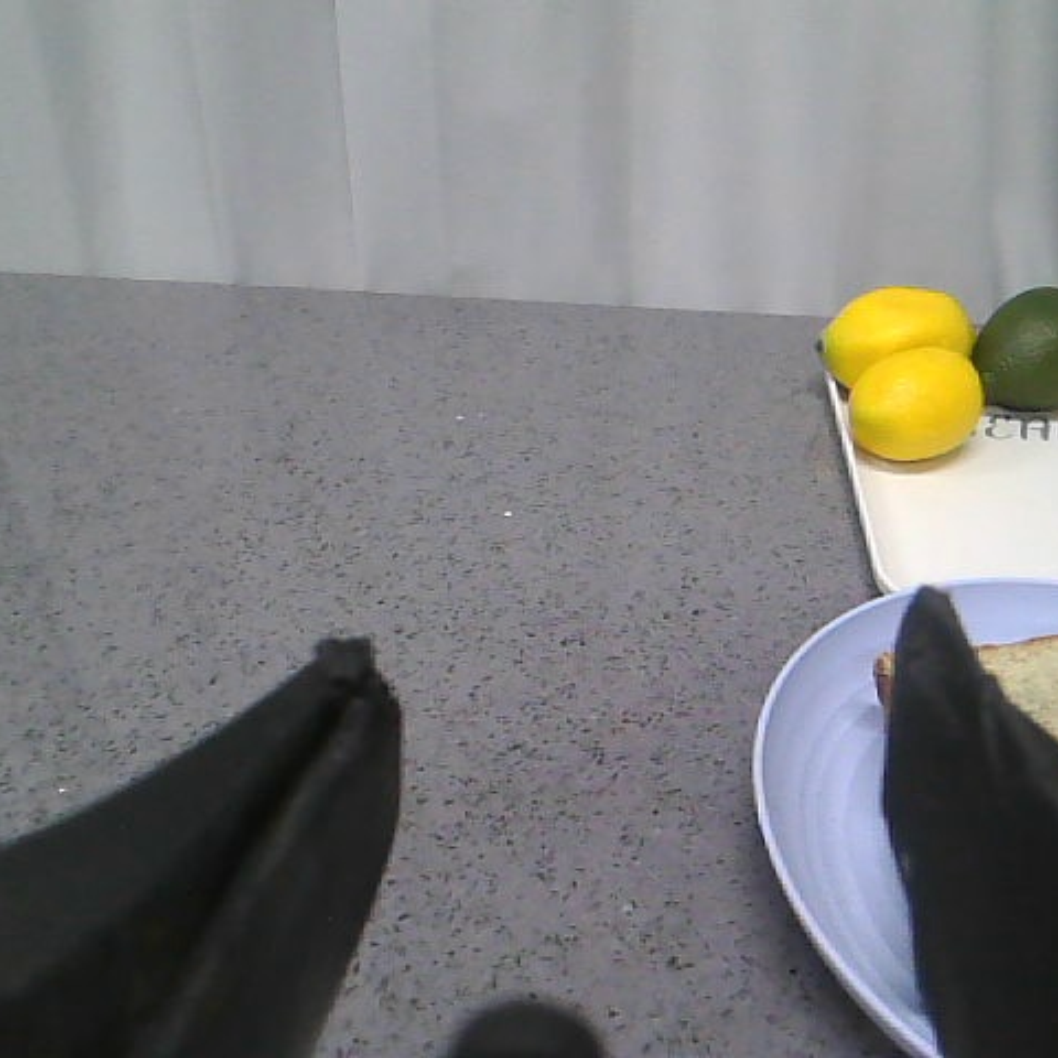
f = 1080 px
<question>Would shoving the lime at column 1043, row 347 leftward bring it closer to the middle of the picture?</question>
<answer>yes</answer>
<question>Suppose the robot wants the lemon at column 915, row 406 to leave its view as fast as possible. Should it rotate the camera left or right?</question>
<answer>left</answer>
